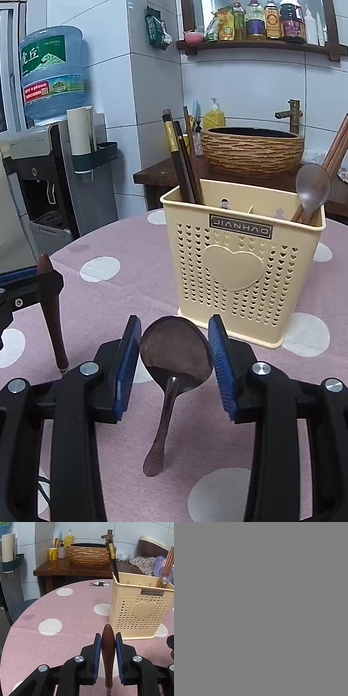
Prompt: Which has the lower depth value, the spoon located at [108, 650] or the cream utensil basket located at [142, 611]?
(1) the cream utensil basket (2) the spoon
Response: 2

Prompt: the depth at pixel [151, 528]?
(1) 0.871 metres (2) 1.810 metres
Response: 1

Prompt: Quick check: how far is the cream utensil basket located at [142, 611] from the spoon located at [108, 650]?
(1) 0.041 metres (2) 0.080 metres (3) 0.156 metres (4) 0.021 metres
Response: 3

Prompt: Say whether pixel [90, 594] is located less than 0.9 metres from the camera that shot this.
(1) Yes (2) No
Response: 1

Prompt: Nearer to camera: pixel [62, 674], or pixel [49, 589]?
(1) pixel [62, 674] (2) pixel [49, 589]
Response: 1

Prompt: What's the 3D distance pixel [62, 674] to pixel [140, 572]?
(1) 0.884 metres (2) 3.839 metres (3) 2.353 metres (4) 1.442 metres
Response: 1

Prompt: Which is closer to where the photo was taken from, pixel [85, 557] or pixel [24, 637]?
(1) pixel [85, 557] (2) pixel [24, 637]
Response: 2

